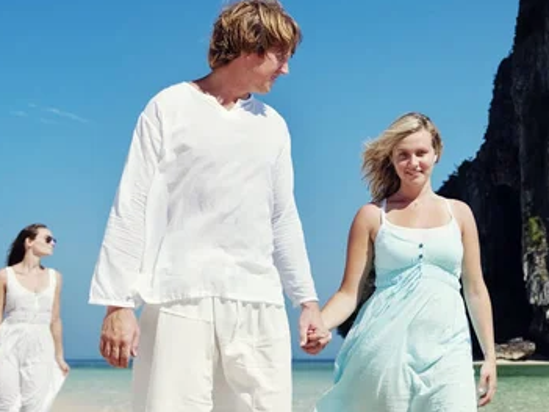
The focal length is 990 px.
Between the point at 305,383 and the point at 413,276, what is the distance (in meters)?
24.0

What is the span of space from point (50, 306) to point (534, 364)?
37.9 metres

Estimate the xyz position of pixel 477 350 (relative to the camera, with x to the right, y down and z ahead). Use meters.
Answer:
(10.43, 7.38, 50.95)

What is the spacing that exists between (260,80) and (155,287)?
2.52 ft

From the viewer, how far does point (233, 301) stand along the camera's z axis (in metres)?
3.11

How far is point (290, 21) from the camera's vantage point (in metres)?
3.32

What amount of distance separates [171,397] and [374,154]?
1585 mm

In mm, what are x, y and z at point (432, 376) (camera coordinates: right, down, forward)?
(588, 634, 3690)

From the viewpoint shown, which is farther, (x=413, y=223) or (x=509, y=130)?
(x=509, y=130)

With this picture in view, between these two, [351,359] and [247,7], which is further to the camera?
[351,359]

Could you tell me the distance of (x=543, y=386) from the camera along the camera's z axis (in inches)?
847

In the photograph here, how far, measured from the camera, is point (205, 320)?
3.07 m

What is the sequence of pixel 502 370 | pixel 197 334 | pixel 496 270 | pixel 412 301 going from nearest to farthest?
pixel 197 334 < pixel 412 301 < pixel 502 370 < pixel 496 270

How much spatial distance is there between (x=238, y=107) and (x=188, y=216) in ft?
1.38

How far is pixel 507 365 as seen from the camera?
133ft

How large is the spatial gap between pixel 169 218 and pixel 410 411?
1255mm

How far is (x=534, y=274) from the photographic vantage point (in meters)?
45.4

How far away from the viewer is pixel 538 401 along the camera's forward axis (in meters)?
15.9

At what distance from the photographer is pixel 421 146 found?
4033 mm

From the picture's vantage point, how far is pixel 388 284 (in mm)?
3961

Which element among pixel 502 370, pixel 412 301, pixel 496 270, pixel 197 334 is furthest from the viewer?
pixel 496 270

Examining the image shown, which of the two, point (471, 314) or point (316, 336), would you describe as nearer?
point (316, 336)

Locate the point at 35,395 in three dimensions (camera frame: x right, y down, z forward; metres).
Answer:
(-1.64, 1.30, 6.77)
